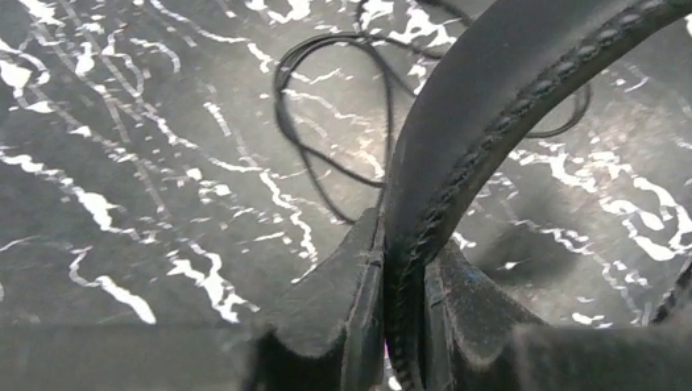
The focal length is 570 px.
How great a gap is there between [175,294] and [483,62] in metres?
0.34

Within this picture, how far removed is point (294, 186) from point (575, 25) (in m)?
0.32

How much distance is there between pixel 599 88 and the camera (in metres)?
0.37

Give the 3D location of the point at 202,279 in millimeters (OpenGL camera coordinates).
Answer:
(-93, -55, -392)

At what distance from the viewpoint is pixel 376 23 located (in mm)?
387

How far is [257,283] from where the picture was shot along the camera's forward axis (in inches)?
15.29

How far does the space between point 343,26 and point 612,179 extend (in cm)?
21.1

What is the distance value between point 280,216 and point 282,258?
0.091 feet

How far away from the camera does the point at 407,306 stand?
0.11 meters

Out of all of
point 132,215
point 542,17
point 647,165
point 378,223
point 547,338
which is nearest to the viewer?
point 547,338

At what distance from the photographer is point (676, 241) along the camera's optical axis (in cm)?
35.9

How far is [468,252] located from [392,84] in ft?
0.41

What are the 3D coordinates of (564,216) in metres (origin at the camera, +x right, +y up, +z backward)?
(0.146, -0.014, -0.368)

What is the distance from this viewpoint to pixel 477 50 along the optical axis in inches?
3.78

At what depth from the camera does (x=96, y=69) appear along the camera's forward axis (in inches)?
16.02

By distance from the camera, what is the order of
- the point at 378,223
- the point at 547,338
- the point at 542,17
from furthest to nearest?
1. the point at 378,223
2. the point at 542,17
3. the point at 547,338

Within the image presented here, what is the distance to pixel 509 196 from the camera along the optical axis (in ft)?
1.22

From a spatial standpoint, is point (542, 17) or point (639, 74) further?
point (639, 74)

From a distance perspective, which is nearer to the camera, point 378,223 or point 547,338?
point 547,338

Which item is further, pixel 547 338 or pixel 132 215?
pixel 132 215

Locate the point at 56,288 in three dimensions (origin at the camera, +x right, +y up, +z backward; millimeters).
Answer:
(-189, -61, -403)

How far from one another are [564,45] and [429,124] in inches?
1.15

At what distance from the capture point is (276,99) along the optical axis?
39.2cm
